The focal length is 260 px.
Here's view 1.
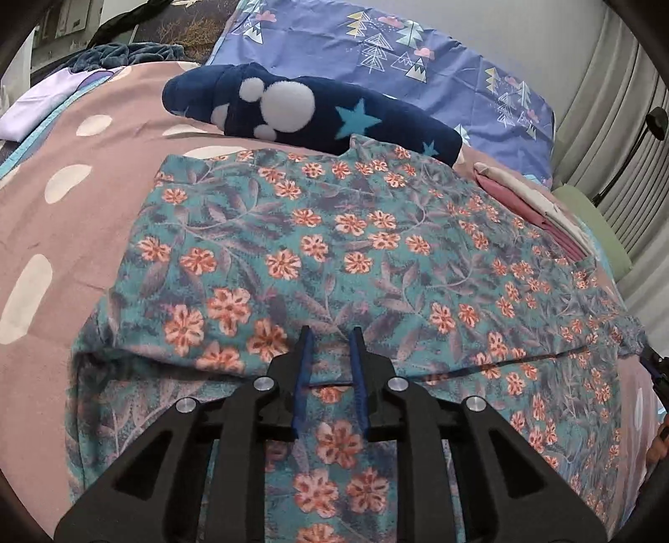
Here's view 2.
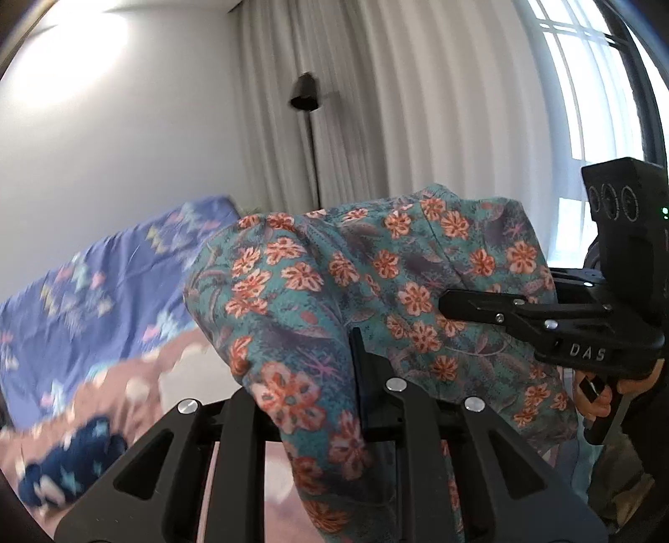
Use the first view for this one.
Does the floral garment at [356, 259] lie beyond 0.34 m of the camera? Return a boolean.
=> False
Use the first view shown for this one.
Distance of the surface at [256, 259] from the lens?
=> About 0.132 m from the camera.
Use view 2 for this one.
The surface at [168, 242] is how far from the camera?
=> It's roughly 0.968 m from the lens.
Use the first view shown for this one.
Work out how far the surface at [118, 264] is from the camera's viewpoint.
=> Looks like 0.110 m.
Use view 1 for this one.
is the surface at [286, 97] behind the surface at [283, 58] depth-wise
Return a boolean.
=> False
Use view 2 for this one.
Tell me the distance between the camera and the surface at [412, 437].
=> Its depth is about 0.054 m.
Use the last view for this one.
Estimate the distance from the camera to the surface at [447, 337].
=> Approximately 0.153 m.
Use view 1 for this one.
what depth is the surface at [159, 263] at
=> 0.104 m, roughly.
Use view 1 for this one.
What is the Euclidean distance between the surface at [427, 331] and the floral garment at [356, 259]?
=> roughly 0.059 m
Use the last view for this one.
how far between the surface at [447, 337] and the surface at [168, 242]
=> About 1.153 m.
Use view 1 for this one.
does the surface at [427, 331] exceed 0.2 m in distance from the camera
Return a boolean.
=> False
